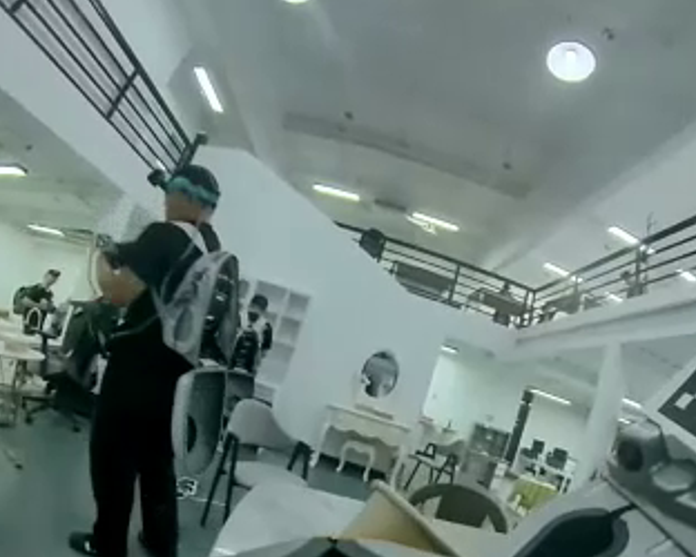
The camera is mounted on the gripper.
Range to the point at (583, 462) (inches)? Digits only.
111.5
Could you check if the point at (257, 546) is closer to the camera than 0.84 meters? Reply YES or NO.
YES
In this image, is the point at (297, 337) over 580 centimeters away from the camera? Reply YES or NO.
NO
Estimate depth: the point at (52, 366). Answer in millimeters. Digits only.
1971
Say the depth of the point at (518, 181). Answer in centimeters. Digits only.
645.8
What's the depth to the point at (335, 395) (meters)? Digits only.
3.699
